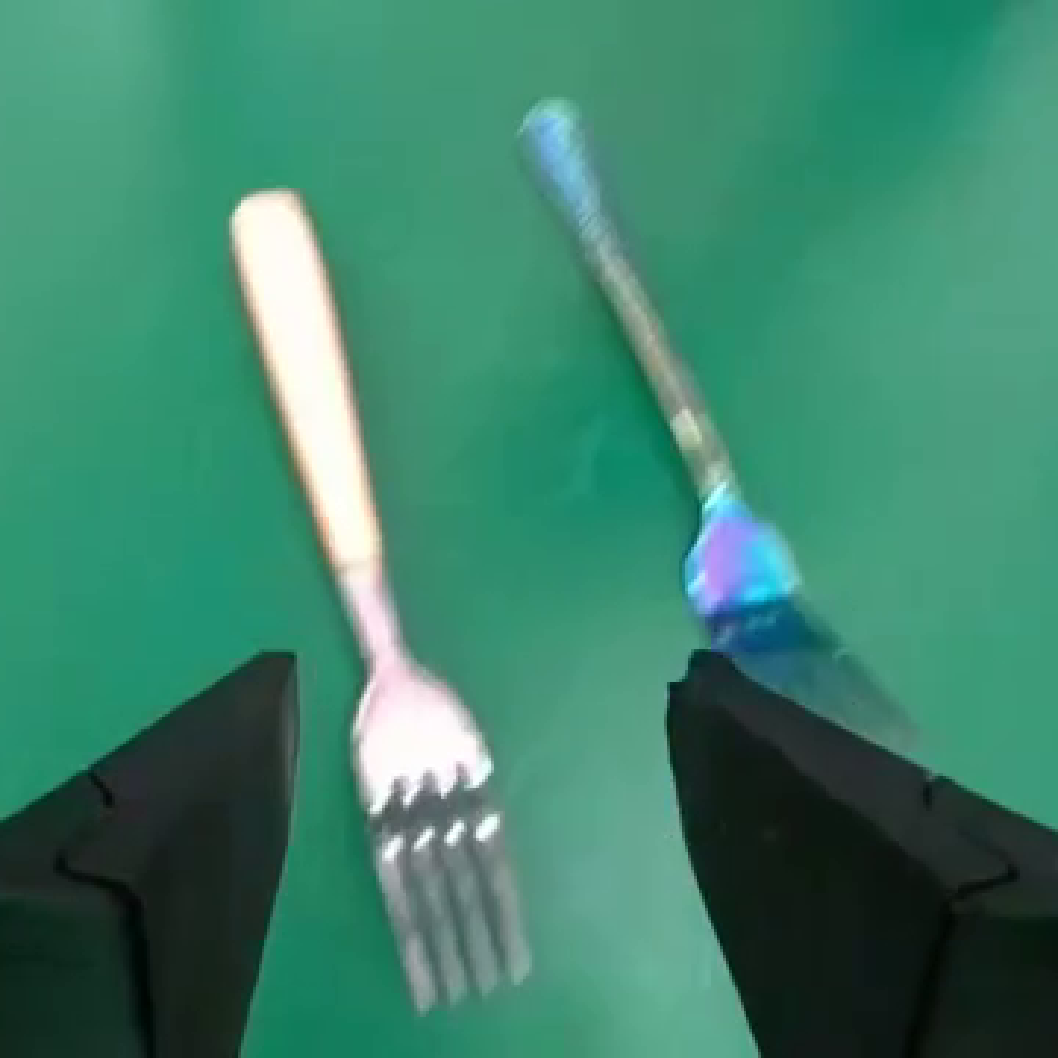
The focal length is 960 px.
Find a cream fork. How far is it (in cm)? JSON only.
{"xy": [418, 747], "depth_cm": 21.3}
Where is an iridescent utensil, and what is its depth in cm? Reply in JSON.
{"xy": [771, 633], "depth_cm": 23.8}
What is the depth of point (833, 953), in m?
0.073
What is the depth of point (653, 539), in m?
0.248
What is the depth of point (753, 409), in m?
0.268
